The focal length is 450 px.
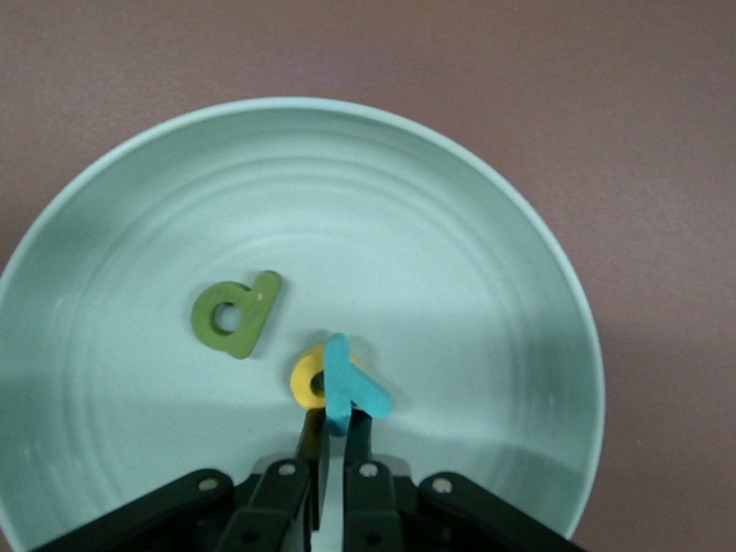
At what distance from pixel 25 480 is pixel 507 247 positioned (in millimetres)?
182

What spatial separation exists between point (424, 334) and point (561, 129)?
89 millimetres

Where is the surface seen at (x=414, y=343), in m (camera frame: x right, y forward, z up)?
(0.016, 0.162, -0.024)

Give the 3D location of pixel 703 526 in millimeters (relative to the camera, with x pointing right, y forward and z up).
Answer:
(132, 175, -99)

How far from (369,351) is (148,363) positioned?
80 millimetres

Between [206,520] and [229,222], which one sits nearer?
[206,520]

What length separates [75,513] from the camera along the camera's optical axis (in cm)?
15.8

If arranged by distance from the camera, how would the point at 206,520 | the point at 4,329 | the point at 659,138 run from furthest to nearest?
the point at 659,138 > the point at 4,329 > the point at 206,520

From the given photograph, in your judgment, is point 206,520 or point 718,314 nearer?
point 206,520

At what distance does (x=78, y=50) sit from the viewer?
0.500 ft

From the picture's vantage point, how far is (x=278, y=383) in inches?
6.39

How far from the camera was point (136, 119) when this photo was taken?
0.155 metres

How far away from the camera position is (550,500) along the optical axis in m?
0.151

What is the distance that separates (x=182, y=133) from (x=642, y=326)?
175mm

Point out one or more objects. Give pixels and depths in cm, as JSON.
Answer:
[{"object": "green plate", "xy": [380, 196], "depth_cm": 15.4}]

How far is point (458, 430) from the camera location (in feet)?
0.540

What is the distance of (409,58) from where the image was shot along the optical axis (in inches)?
6.15

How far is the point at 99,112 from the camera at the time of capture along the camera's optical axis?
0.506 ft
